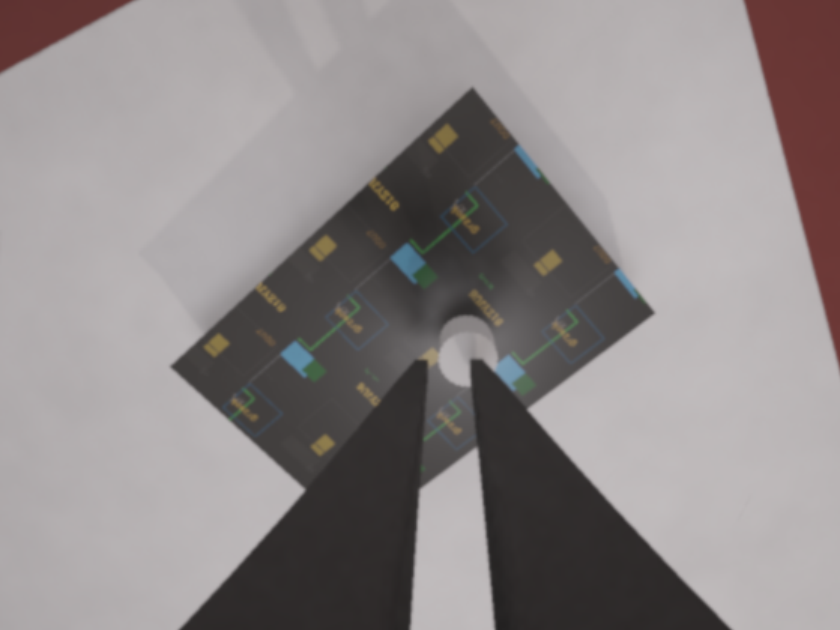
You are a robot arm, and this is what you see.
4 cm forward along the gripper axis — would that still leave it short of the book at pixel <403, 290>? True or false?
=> false
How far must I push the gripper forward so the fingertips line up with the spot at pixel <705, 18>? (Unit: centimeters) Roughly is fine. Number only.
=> 5
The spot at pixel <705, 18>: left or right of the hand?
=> right
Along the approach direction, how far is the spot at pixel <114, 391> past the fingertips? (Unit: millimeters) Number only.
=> 47
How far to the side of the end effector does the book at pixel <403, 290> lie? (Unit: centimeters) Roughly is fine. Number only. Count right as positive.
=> -2
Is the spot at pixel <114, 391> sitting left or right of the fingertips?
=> left
